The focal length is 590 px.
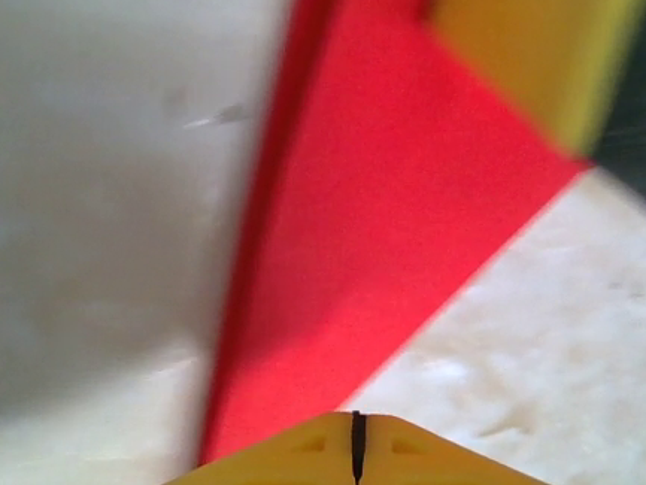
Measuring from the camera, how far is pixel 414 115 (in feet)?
0.375

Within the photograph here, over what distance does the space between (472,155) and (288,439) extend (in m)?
0.074

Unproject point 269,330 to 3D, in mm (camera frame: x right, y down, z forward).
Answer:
(-10, 17, 116)

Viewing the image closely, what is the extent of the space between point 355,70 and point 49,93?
50 millimetres

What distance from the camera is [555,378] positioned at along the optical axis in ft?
0.591

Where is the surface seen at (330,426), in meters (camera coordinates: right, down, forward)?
(0.001, 0.026, 0.085)

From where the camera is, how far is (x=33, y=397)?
0.098 meters

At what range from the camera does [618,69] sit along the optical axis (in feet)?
0.259

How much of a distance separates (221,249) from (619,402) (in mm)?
174

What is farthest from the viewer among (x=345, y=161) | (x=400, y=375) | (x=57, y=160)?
(x=400, y=375)

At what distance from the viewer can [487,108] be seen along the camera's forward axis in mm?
123

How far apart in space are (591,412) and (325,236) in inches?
5.52

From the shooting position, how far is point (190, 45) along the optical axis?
9.0cm

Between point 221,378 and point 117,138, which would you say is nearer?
point 117,138

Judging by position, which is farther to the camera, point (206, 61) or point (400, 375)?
point (400, 375)

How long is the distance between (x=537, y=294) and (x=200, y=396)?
9.5cm

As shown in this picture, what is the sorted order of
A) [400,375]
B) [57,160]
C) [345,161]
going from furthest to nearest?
[400,375] > [345,161] > [57,160]

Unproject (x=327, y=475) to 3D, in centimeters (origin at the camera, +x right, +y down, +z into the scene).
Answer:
(0.1, 2.8, 7.2)

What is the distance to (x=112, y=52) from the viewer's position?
3.34 inches

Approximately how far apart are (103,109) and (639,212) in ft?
0.500

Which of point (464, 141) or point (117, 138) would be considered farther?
point (464, 141)

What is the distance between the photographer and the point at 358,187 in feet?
0.375

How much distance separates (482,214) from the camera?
135 millimetres
